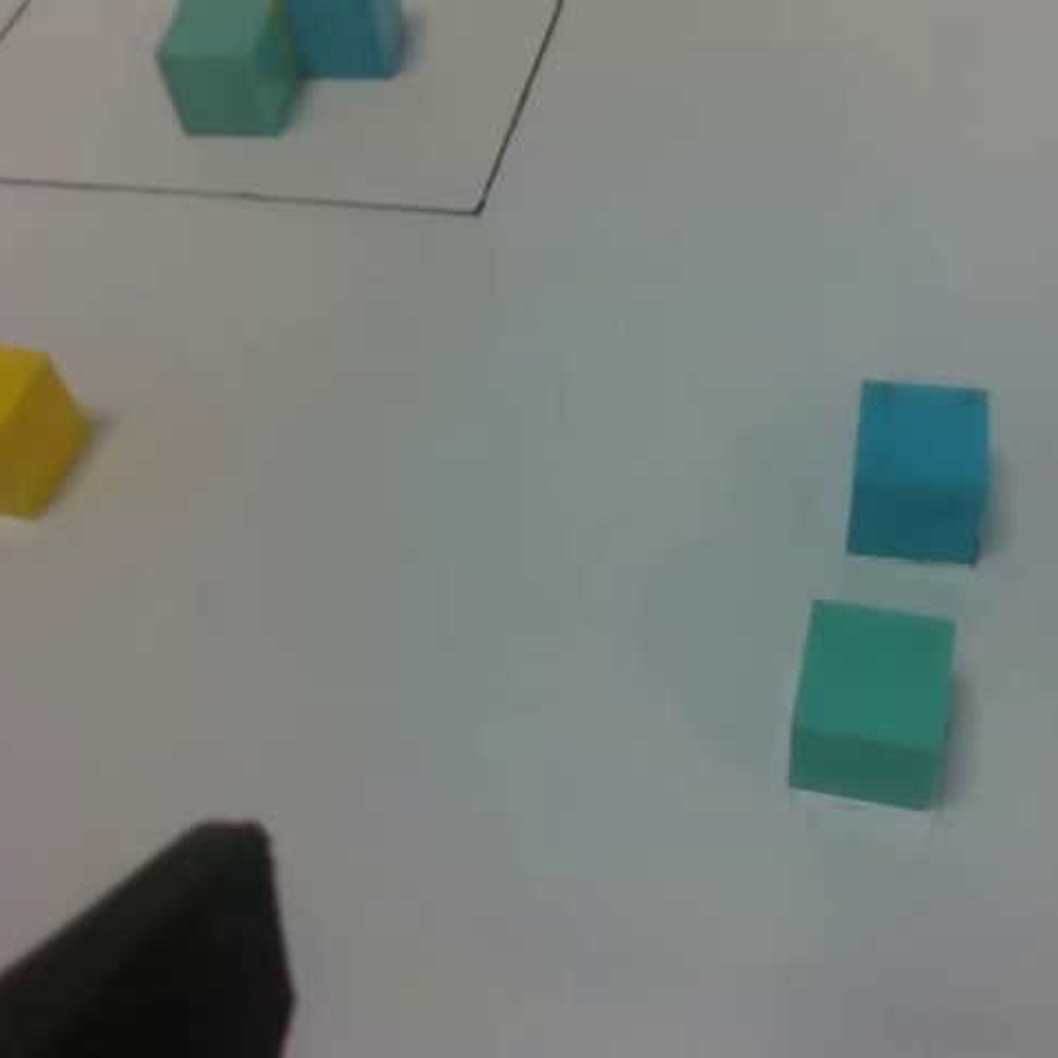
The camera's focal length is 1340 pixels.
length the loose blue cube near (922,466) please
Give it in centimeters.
5.6
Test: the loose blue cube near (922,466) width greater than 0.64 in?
Yes
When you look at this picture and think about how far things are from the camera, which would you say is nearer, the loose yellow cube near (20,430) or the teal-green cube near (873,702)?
teal-green cube
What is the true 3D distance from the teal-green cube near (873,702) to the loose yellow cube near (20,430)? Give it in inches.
11.3
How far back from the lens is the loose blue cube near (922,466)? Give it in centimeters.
40.5
